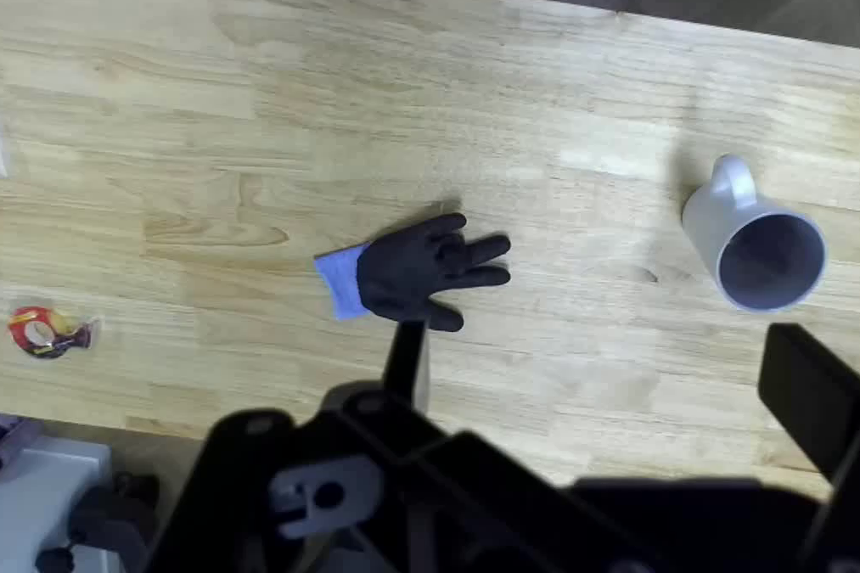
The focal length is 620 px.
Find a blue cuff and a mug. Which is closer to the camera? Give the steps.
Blue cuff: at (343, 283), depth: about 62.8 cm
Mug: at (720, 217), depth: about 50.5 cm
Depths: 50.5 < 62.8
Answer: mug
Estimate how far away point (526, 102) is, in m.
0.562
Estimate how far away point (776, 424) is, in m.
0.690
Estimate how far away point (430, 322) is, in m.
0.636
